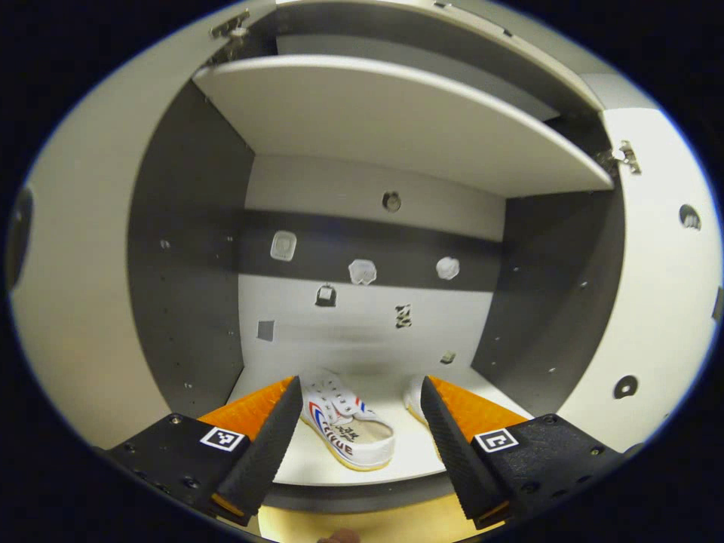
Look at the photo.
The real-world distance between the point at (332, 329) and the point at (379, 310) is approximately 3.6 inches.
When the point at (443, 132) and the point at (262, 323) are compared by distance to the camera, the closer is the point at (443, 132).
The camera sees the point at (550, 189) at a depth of 11.3 inches.
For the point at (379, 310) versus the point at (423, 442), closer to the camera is the point at (423, 442).
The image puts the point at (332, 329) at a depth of 16.1 inches.
